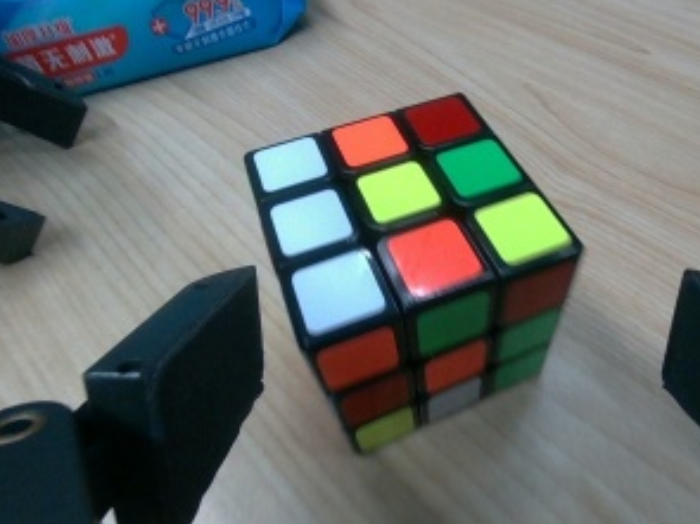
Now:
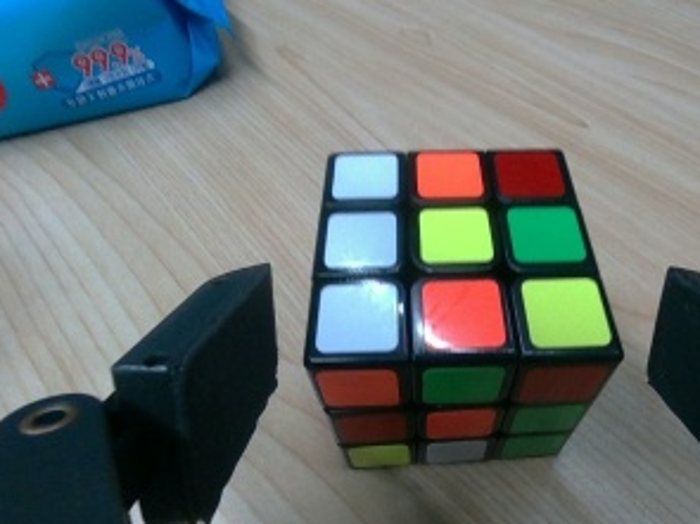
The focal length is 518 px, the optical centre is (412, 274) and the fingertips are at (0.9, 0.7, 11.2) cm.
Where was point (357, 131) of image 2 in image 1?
[437, 65]
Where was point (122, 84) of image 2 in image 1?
[223, 30]
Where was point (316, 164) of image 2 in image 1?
[407, 93]
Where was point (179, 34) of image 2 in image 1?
out of view
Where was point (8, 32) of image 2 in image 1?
out of view
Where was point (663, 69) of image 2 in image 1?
out of view
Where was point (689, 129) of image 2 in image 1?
out of view
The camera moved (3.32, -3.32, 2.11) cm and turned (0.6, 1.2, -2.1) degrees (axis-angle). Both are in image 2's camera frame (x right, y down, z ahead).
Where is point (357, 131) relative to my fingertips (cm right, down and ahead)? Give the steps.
Same point in image 1: (437, 65)
Lens distortion: small
Corrected for the turn = (437, 65) rotated by (-0.6, -1.2, 2.1) degrees = (434, 72)
Disparity in x = 434 - 357 = 77 px
Pixels from centre = 434 - 412 = 22 px
Depth = (focal length * move right - pixels from centre * move ahead) / disparity = (518 * 3.32 - 22 * 2.11) / 77 = (1719.76 - 46.42) / 77 = 1673.34 / 77 = 21.7 cm
Right of the camera = (x - centre x) * depth / focal length = (357 - 412) * 21.7 / 518 = -2.3 cm
Down from the camera = (y - centre y) * depth / focal length = (131 - 274) * 21.7 / 518 = -6.0 cm
From the fingertips = (right, down, depth) - fingertips = (-2.3, -6.0, 21.7) - (0.9, 0.7, 11.2) = (-3.2, -6.7, 10.5) cm
Between the fingers? no
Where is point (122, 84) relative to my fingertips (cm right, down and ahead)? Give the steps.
Same point in image 1: (223, 30)
Lens distortion: small
Corrected for the turn = (223, 30) rotated by (-0.6, -1.2, 2.1) degrees = (221, 28)
Disparity in x = 221 - 122 = 99 px
Pixels from centre = 221 - 412 = -191 px
Depth = (focal length * move right - pixels from centre * move ahead) / disparity = (518 * 3.32 - (-191) * 2.11) / 99 = (1719.76 - (-403.01)) / 99 = 2122.77 / 99 = 21.4 cm
Right of the camera: about -12.1 cm
Down from the camera: about -8.0 cm
From the fingertips = (right, down, depth) - fingertips = (-12.1, -8.0, 21.4) - (0.9, 0.7, 11.2) = (-13.0, -8.7, 10.2) cm
Between the fingers? no
